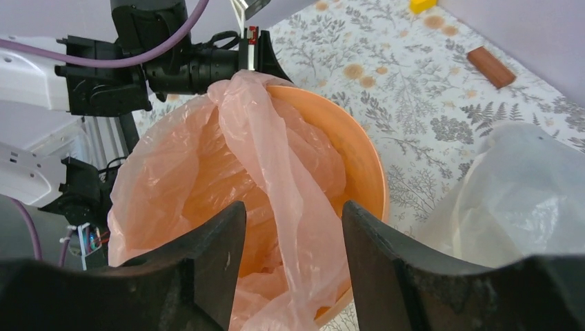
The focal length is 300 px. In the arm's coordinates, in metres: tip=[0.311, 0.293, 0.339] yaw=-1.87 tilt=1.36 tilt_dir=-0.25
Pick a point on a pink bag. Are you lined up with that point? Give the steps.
Pink bag: at (232, 149)
Spot straight below the gripper: (312, 234)
Gap right in the image ≈ -0.077 m
Gap up in the image ≈ 0.090 m
Image right, in the arm's axes = (cos(yaw), sin(yaw)) = (cos(-1.87), sin(-1.87)) = (-0.295, -0.956)
Image up, in the arm's axes = (-sin(yaw), cos(yaw)) = (0.956, -0.295)
Move = gap right × image right + gap up × image up = -0.077 × (-0.295, -0.956) + 0.090 × (0.956, -0.295) = (0.109, 0.047) m
Target = tip + move = (0.311, 0.293) + (0.109, 0.047) = (0.420, 0.340) m
Length of the move = √(0.109² + 0.047²) = 0.119 m
Lined up (within 0.02 m)? 0.119 ≥ 0.02, so no
